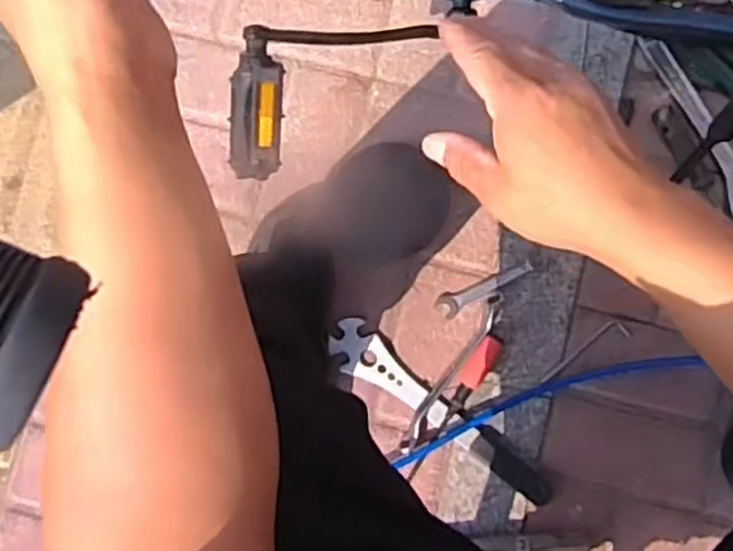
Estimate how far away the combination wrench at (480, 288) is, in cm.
92.3
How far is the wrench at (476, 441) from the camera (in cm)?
91.4
